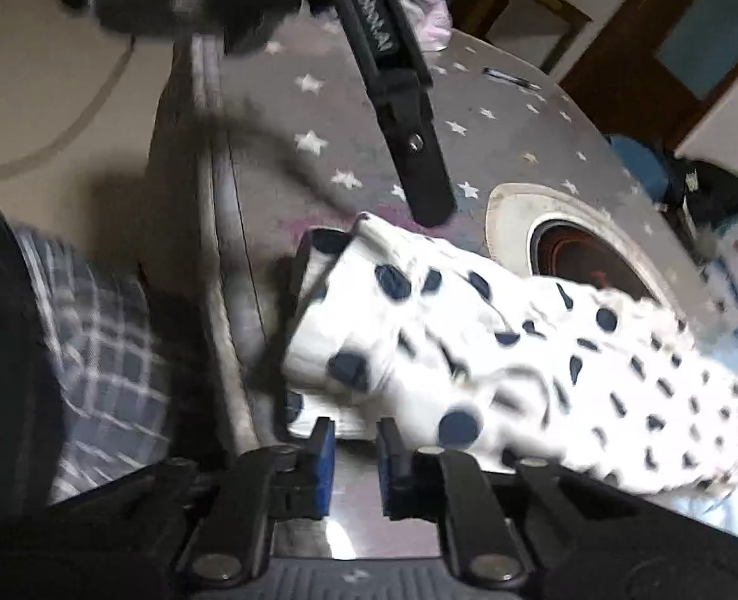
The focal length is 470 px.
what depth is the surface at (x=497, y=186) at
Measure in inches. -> 16.6 in
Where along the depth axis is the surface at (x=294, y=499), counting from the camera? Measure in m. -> 0.090 m
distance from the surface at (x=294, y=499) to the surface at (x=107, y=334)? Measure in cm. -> 18.9 cm
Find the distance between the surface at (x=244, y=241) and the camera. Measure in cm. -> 25.2 cm
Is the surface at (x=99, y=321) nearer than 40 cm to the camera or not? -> yes
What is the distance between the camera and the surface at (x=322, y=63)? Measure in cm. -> 42.3 cm
